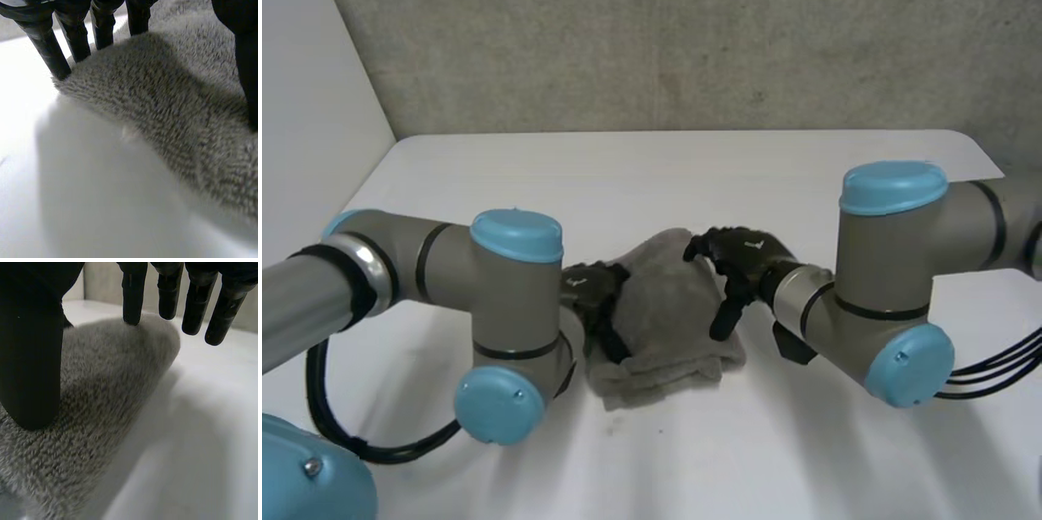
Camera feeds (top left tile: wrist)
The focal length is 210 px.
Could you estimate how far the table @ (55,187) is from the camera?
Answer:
Roughly 10.9cm.
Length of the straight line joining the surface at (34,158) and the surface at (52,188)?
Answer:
About 2.7cm, straight-line.
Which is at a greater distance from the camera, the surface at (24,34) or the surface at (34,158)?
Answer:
the surface at (24,34)
